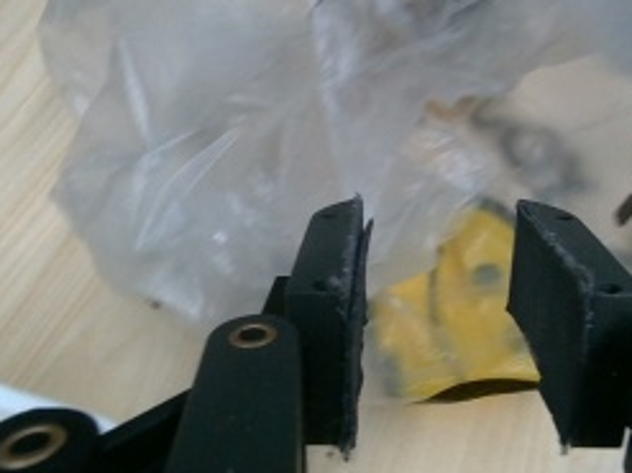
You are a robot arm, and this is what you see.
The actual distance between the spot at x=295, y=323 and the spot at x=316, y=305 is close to 0.4cm.
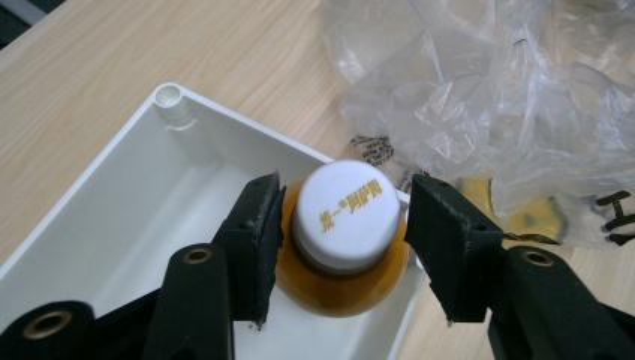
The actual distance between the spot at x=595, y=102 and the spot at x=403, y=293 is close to 17.5cm.
